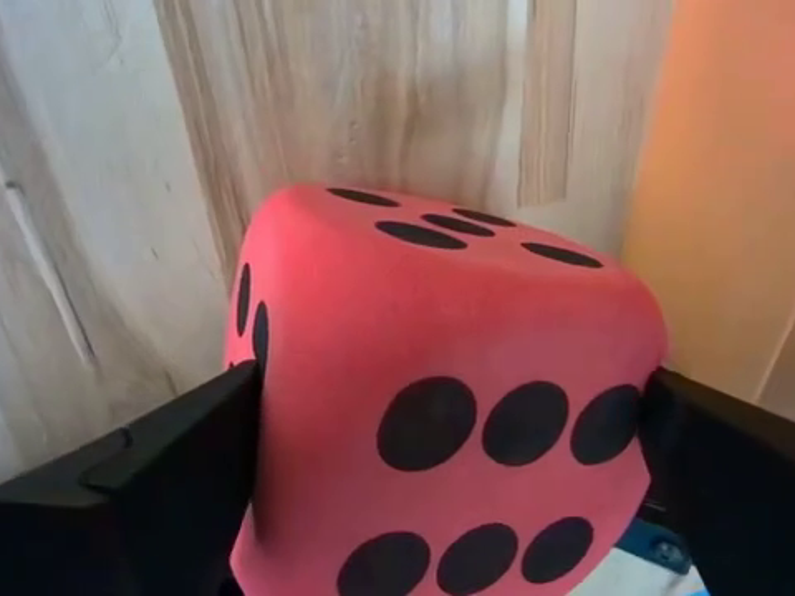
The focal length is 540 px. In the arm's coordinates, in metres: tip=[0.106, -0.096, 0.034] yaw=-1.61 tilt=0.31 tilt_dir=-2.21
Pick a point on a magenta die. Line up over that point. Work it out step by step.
Magenta die: at (438, 398)
Where the gripper would land: (451, 395)
Offset right in the image ≈ -0.011 m
Offset up in the image ≈ 0.019 m
Image right, in the arm's axes = (cos(yaw), sin(yaw)) = (cos(-1.61), sin(-1.61)) = (-0.039, -0.999)
Image up, in the arm's axes = (-sin(yaw), cos(yaw)) = (0.999, -0.039)
Move = offset right × image right + offset up × image up = -0.011 × (-0.039, -0.999) + 0.019 × (0.999, -0.039) = (0.019, 0.010) m
Goal = tip + move = (0.106, -0.096) + (0.019, 0.010) = (0.125, -0.086) m
Length of the move = √(0.019² + 0.010²) = 0.021 m
Lined up before moving (within 0.02 m)? 0.021 ≥ 0.02, so no
